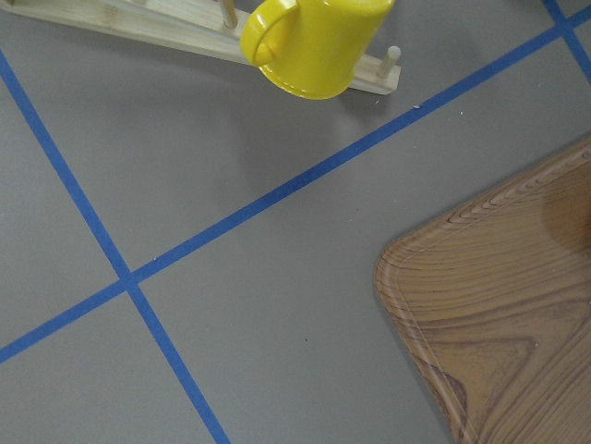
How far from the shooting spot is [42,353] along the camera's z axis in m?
0.33

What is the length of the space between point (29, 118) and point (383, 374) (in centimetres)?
34.1

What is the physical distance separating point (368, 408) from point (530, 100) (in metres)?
0.28

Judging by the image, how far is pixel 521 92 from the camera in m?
0.34

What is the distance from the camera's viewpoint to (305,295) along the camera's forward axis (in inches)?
13.23

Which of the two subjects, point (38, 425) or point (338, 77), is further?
point (38, 425)

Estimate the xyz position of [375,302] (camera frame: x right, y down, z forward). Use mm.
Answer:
(63, 61, 337)

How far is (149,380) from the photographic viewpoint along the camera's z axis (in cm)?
33.4

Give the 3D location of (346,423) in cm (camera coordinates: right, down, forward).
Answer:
(4.0, 15.6, 33.6)

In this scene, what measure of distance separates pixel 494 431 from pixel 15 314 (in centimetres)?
38.0

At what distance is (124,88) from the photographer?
33.4cm

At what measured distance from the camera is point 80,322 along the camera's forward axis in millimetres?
333

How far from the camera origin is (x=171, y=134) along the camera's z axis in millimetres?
335

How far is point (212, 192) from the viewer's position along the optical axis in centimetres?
33.5

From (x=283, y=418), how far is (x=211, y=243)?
0.15 metres

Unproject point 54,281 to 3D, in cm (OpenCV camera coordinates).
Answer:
(-18.8, 4.5, 33.3)

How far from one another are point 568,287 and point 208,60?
328 millimetres

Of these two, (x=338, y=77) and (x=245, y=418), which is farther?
(x=245, y=418)

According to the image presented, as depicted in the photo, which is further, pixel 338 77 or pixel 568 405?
pixel 568 405

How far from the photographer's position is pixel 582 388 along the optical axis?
1.071ft

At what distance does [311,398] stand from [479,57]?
0.981 feet
